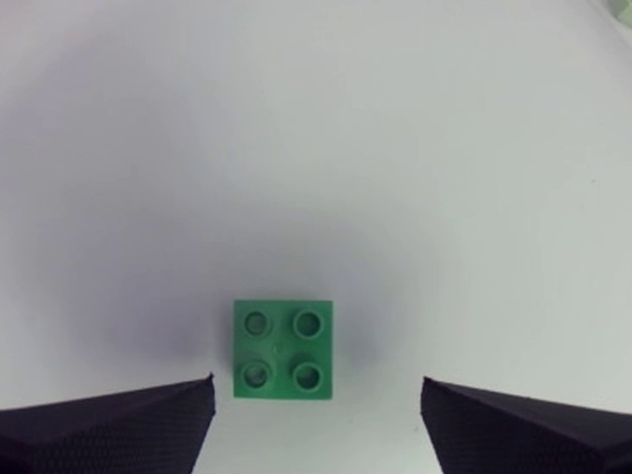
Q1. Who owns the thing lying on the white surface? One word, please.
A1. Unknown

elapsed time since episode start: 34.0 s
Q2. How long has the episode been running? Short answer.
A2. 34.0 s

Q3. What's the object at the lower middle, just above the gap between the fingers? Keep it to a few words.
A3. Green four-stud toy brick

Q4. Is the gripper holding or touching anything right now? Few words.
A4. No, nothing in its grip

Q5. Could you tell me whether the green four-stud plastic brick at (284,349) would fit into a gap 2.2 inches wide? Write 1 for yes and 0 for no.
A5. 1

